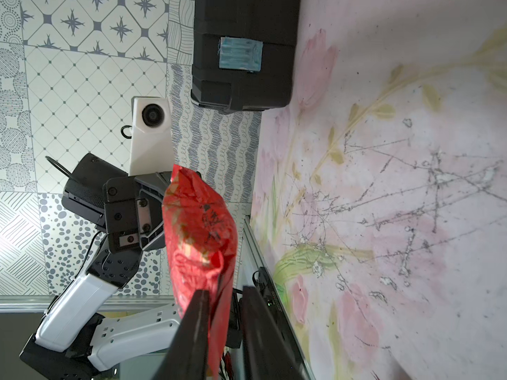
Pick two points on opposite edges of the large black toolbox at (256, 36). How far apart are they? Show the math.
Actual span ≈ 17.7 cm
Edges: (194, 34), (296, 38)
Span in the image = sqrt((296 - 194)^2 + (38 - 34)^2) = 102 px
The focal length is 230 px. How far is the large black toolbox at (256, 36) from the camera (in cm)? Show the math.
Distance = focal length * actual span / span in the image = 230 * 17.7 / 102 = 39.9 cm
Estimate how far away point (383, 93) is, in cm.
22.0
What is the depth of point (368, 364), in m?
0.223
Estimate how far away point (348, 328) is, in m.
0.251
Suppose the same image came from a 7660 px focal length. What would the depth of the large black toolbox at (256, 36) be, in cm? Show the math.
Distance = focal length * actual span / span in the image = 7660 * 17.7 / 102 = 1329.2 cm
